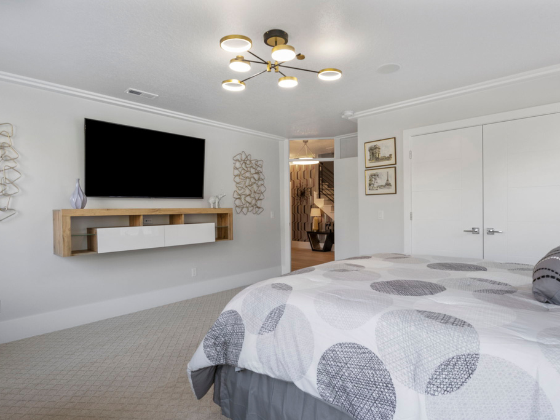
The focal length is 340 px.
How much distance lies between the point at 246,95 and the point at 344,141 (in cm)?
235

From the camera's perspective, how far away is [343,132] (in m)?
5.23

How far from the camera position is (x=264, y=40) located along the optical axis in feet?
7.79

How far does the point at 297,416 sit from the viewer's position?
4.73 ft

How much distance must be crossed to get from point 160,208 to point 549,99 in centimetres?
397

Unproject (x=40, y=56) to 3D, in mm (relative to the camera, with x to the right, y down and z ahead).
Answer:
(-1845, -1184, 2627)

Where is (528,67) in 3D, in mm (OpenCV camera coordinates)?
(2156, -1232, 2884)

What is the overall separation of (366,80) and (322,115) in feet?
3.86

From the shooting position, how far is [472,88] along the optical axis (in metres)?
3.29

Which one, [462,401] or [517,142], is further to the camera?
[517,142]

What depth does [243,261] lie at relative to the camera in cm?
512

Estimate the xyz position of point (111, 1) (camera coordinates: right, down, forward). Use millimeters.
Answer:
(-972, -1204, 1963)

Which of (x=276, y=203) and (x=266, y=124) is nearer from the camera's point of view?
(x=266, y=124)

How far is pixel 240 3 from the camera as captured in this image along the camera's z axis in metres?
1.97

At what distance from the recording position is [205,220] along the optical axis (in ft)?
15.2

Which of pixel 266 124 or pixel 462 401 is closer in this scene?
pixel 462 401

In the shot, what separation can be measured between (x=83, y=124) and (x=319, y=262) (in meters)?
4.92

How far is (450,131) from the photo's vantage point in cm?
349

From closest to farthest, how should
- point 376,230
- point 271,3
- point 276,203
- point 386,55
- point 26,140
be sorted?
point 271,3, point 386,55, point 26,140, point 376,230, point 276,203

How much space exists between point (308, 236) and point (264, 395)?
25.7 ft

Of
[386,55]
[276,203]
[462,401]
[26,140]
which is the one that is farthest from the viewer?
[276,203]

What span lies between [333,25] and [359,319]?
1.88 meters

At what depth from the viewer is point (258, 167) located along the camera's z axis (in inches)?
209
